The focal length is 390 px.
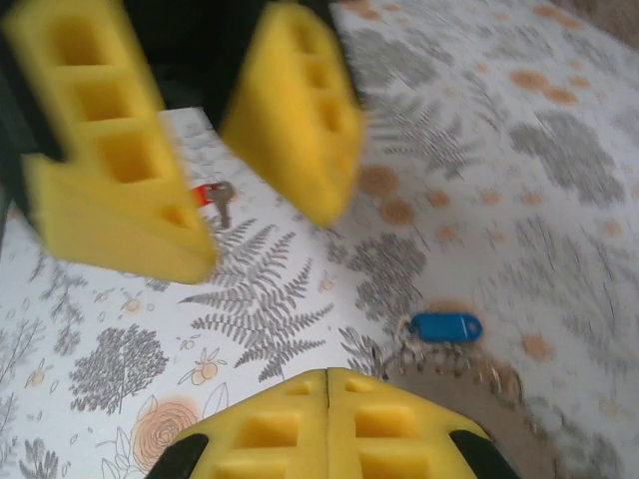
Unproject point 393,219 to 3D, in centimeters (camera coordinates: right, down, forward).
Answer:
(5.9, -1.7, 32.4)

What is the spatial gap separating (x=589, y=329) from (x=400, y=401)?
0.252 metres

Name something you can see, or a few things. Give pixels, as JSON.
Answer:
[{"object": "keyring", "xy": [519, 409]}]

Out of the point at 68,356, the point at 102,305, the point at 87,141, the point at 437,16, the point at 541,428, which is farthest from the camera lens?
the point at 437,16

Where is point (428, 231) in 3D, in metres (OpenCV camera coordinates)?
(0.086, -0.007, 0.315)

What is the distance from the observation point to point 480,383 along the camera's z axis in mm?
242

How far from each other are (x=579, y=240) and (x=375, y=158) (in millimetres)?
183

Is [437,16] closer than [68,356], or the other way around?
[68,356]

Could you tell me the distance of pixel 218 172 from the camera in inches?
14.41

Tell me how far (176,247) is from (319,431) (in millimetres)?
46

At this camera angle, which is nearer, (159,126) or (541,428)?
(159,126)

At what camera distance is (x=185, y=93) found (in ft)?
0.467

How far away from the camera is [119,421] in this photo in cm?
23.7

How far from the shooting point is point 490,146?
37.3 cm

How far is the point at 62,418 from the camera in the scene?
9.42 inches

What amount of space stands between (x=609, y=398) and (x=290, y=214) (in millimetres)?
253

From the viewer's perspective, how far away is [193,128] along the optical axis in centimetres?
40.8

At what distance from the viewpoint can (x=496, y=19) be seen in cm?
52.6
